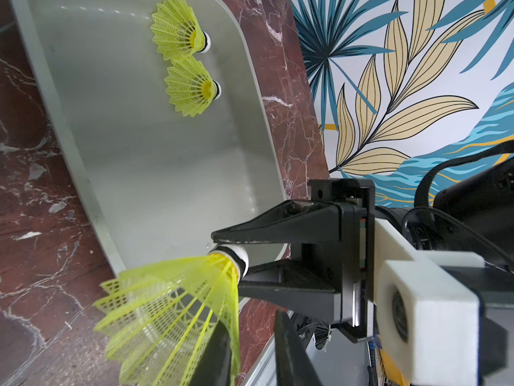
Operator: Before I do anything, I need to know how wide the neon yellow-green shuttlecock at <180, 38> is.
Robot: ~58 mm
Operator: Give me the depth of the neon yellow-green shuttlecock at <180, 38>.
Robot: ~307 mm
